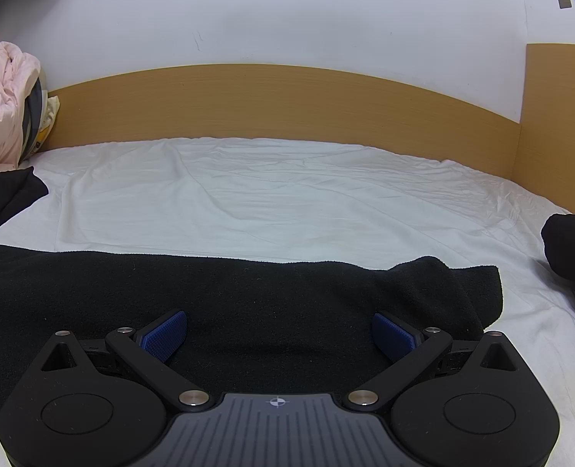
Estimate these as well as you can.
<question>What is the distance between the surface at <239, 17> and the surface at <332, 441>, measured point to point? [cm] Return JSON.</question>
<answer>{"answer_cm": 79.5}</answer>
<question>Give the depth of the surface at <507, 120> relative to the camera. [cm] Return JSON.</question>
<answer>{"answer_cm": 69.8}</answer>
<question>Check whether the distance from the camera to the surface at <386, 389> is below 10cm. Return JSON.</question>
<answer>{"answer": true}</answer>
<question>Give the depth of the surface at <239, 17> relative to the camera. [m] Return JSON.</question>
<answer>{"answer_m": 0.569}</answer>
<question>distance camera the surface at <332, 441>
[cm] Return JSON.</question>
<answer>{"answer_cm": 4.6}</answer>
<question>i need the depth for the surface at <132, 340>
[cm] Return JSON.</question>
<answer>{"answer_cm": 8.4}</answer>
